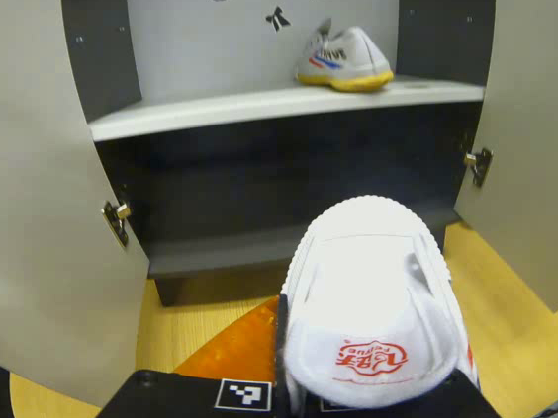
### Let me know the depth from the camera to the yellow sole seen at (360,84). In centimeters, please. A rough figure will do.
28 centimeters or so.

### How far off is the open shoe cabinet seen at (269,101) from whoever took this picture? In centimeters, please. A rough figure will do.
Maybe 28 centimeters.

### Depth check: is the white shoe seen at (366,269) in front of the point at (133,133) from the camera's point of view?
yes

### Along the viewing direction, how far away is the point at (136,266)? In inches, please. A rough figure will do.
14 inches from the camera.

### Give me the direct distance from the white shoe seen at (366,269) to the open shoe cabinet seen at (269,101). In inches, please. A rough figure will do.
Straight line: 9 inches.

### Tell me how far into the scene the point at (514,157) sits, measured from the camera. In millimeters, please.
About 297 millimeters.

